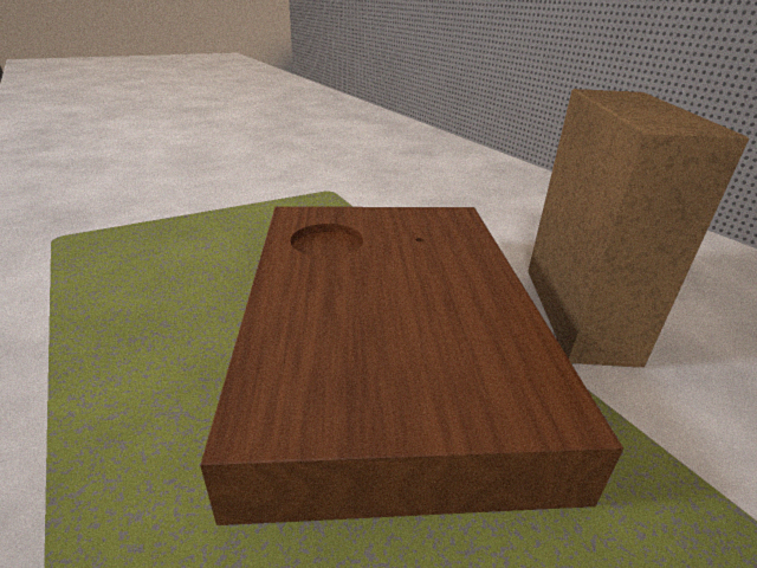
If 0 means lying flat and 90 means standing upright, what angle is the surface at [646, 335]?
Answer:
90°
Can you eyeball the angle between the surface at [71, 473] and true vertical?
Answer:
90°
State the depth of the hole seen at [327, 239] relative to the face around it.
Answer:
0.6cm
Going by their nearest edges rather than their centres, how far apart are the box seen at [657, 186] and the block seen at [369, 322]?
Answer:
2.5cm
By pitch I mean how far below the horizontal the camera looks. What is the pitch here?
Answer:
32°
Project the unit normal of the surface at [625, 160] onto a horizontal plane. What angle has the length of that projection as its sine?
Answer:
90°
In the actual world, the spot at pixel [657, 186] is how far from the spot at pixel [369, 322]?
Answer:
14.1cm
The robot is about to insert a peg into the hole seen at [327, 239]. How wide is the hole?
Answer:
4.6cm
